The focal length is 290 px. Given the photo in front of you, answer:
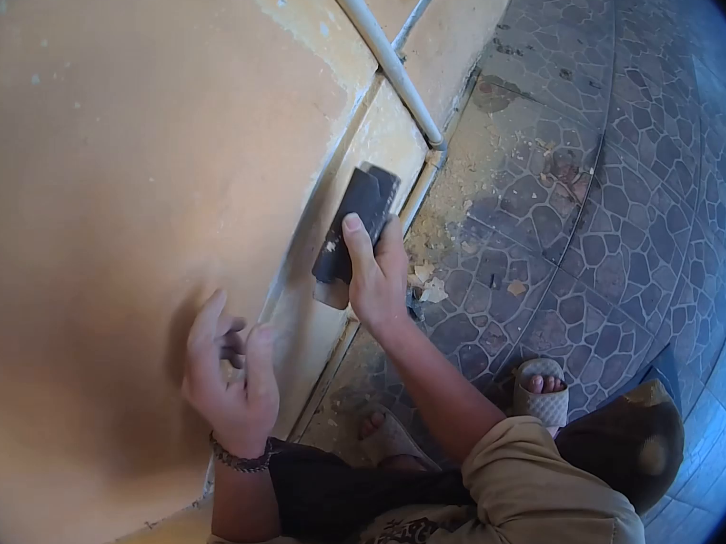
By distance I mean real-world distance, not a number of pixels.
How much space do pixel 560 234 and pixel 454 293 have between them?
9.30 inches

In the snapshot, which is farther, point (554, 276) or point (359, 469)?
point (554, 276)

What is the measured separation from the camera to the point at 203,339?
0.575ft

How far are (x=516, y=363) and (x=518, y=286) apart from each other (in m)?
0.148

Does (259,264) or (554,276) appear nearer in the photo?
(259,264)

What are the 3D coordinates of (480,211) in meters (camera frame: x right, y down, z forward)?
(0.220, -0.112, 0.510)

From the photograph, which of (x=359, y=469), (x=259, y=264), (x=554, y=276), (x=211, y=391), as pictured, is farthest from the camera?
(x=554, y=276)

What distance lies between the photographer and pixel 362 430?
578mm

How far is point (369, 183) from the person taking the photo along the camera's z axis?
26.5 centimetres

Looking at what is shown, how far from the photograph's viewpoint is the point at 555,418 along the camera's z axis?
0.399 metres

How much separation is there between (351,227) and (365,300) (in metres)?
0.068

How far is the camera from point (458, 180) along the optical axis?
523 millimetres

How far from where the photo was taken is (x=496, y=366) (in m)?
0.500

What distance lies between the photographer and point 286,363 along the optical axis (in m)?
0.445

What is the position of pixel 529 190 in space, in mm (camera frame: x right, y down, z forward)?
(313, -150, 471)

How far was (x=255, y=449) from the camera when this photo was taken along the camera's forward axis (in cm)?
20.7

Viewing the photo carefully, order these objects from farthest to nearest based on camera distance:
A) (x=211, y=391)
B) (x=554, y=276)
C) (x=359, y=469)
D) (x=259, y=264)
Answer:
(x=554, y=276) → (x=359, y=469) → (x=259, y=264) → (x=211, y=391)

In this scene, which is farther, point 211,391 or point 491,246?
point 491,246

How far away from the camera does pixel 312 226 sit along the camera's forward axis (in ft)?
1.086

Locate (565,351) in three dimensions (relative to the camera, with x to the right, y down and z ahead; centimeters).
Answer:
(38.5, 15.2, 44.3)

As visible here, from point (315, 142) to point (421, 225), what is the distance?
334 millimetres

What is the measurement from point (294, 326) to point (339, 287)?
0.153m

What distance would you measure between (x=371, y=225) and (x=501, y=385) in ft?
1.406
